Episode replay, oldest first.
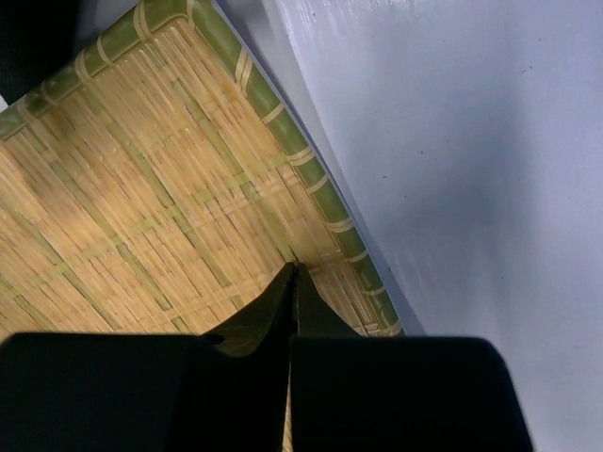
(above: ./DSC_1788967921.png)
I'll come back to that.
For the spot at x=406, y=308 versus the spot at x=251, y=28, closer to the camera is the spot at x=251, y=28.
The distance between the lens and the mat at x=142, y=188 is 14.1 cm.
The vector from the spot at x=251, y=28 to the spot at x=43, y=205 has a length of 11.4 cm.
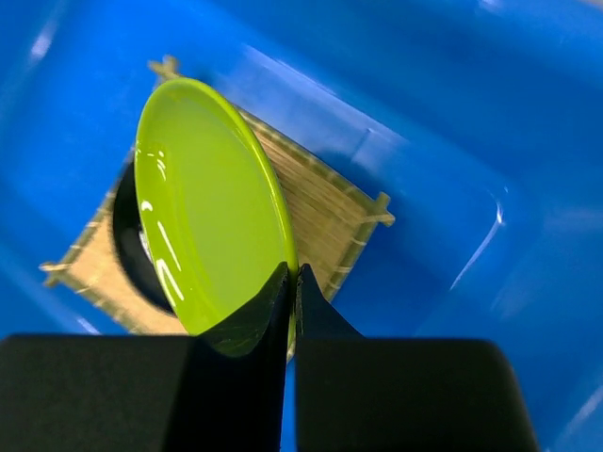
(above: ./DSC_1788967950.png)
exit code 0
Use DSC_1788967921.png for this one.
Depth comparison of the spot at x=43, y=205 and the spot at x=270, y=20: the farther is the spot at x=43, y=205.
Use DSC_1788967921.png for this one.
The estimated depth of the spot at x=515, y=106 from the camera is 10.7 cm.
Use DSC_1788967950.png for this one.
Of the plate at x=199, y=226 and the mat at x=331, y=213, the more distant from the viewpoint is the mat.
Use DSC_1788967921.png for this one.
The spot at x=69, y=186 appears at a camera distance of 14.6 cm.
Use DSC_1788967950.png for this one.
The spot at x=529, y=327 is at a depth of 24.0 cm.
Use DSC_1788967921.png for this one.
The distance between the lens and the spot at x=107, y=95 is 12.7 cm.
